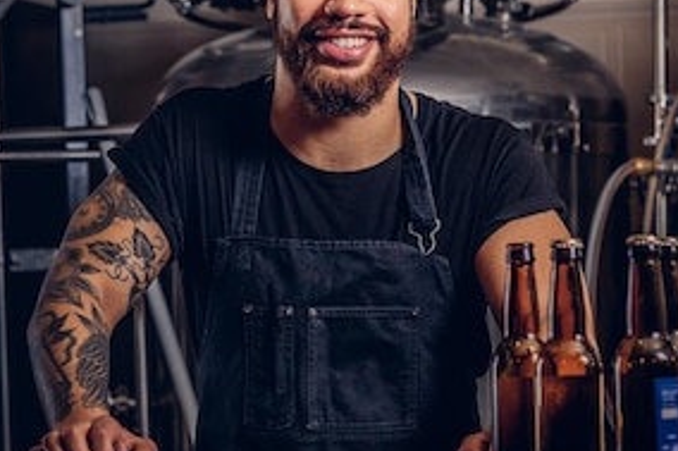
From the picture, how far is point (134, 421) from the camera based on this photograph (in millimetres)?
4876

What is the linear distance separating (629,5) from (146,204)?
3241mm

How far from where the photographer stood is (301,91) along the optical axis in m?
2.71

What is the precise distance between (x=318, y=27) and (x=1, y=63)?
3163mm

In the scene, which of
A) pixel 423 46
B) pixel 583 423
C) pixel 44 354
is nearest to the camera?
pixel 583 423

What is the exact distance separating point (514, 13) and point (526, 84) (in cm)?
60

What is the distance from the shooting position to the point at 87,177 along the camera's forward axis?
505cm

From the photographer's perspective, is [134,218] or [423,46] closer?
[134,218]

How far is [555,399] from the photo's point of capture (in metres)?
1.95

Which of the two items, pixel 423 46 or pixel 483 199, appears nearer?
pixel 483 199

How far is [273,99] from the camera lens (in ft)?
9.22

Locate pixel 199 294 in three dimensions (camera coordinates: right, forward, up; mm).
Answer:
(-218, 2807, -108)

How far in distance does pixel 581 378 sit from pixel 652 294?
0.12 meters

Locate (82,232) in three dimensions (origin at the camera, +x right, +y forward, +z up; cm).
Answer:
(-38, 267, -1)

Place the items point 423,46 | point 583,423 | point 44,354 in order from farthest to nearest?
point 423,46, point 44,354, point 583,423

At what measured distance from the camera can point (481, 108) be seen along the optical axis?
14.6 feet

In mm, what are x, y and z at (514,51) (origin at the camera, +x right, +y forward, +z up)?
(451, 4611, 448)

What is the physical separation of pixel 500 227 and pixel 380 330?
0.77ft

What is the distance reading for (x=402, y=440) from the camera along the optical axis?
8.72ft

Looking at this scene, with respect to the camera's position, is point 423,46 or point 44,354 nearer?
point 44,354

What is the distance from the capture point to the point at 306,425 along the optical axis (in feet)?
8.77

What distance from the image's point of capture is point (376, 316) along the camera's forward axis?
2692 millimetres

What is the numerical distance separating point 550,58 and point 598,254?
67 cm
